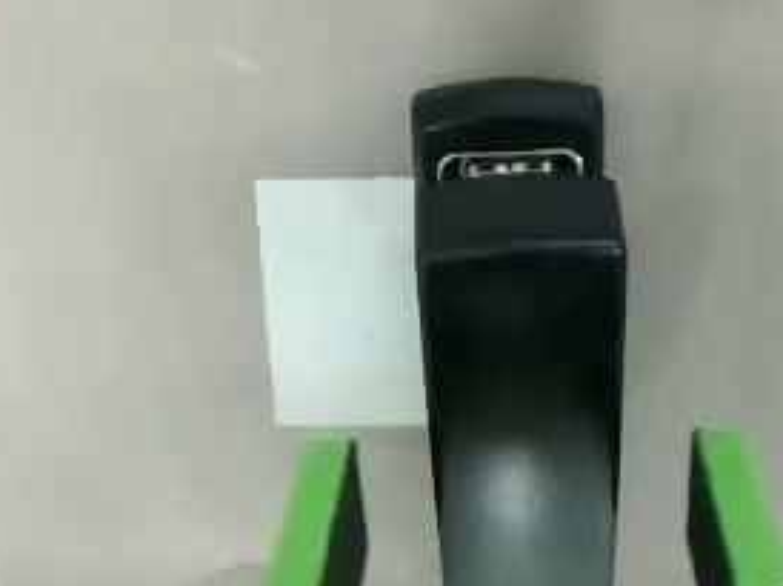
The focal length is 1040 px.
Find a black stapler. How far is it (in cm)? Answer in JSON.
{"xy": [518, 410], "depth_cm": 14.1}
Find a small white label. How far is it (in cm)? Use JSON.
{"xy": [335, 298], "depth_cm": 19.0}
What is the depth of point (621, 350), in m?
0.138
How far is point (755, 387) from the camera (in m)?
0.199
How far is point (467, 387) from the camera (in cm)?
13.9
